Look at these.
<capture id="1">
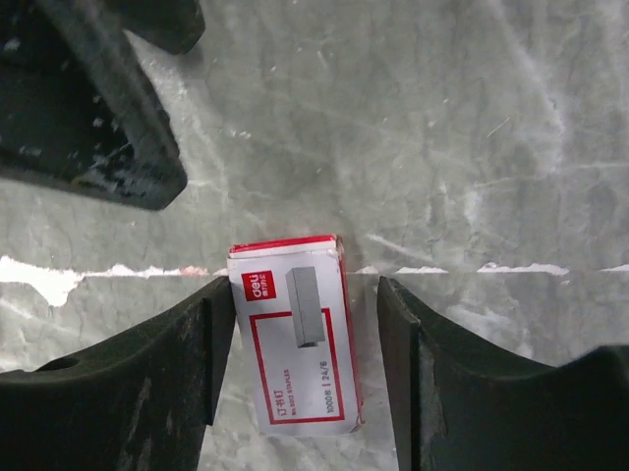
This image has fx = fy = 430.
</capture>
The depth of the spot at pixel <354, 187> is 0.144 m.
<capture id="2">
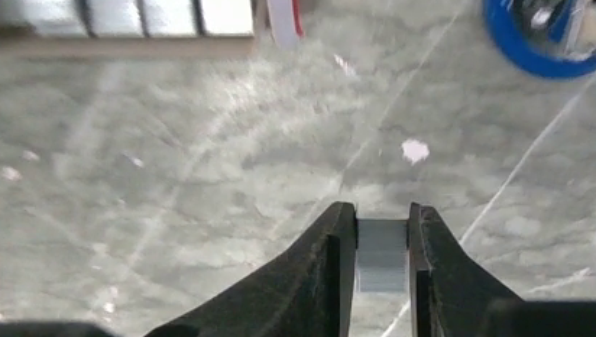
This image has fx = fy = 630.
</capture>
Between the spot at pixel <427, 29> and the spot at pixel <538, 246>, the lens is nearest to the spot at pixel <427, 29>.
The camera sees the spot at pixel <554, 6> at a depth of 0.136 m.
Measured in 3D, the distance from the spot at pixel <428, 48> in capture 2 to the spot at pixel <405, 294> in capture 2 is 0.078 m.
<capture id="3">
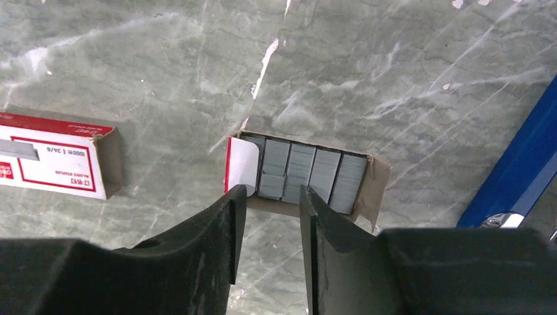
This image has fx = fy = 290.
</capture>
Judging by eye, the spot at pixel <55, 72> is 0.149 m from the camera.
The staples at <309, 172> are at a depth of 0.152 m.
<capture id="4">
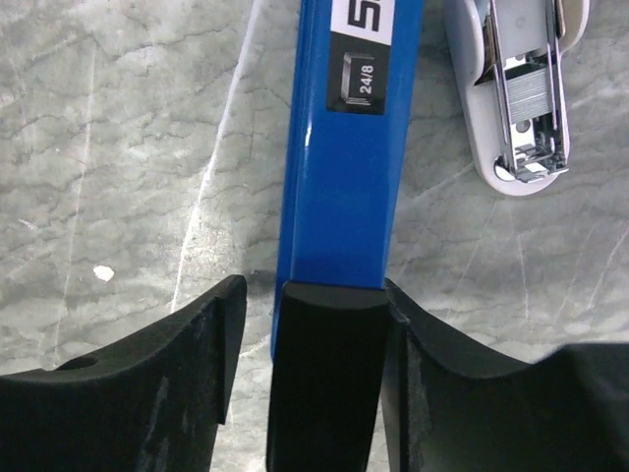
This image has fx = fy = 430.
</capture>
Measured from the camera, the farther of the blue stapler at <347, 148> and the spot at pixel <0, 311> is the spot at pixel <0, 311>.
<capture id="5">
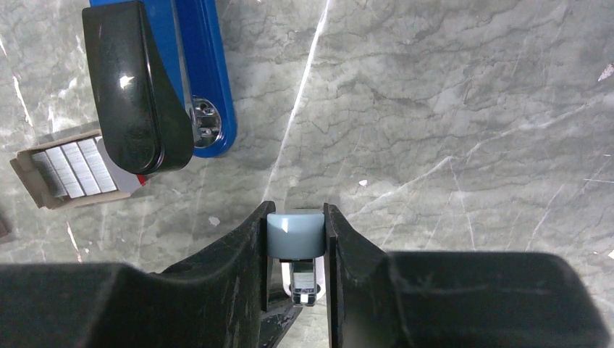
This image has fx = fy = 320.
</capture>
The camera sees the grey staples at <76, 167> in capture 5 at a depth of 0.199 m.
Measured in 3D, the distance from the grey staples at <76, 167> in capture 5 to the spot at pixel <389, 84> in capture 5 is 0.198 m.
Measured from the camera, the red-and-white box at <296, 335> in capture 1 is 0.142 m away.
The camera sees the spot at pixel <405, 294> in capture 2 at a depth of 0.191 m.
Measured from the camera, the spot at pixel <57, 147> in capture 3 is 0.147 m away.
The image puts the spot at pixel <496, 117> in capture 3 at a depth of 0.139 m.
